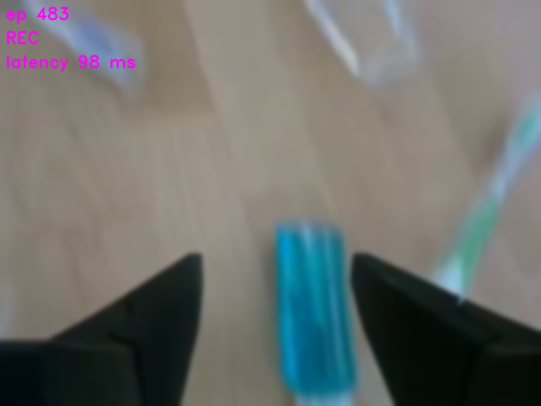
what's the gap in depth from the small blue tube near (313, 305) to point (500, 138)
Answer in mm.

Approx. 74 millimetres.

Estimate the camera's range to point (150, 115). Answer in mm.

Approx. 179 millimetres.

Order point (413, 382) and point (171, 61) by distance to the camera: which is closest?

Point (413, 382).

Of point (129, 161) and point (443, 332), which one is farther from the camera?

Point (129, 161).

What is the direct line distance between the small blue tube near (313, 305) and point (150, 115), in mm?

Approx. 120 millimetres.

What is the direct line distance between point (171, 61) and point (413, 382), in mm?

Approx. 180 millimetres.

